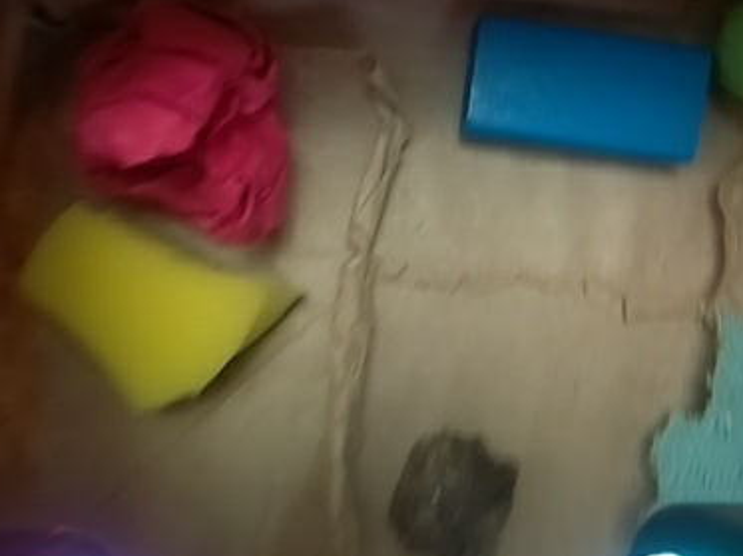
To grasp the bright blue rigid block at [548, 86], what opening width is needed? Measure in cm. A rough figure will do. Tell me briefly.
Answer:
The breadth of the bright blue rigid block at [548, 86] is about 3 centimeters.
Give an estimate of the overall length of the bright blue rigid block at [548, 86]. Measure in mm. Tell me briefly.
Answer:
At full length, the bright blue rigid block at [548, 86] measures close to 61 millimeters.
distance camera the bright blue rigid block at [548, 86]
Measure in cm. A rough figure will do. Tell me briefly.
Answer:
The bright blue rigid block at [548, 86] is at a depth of 17 centimeters.
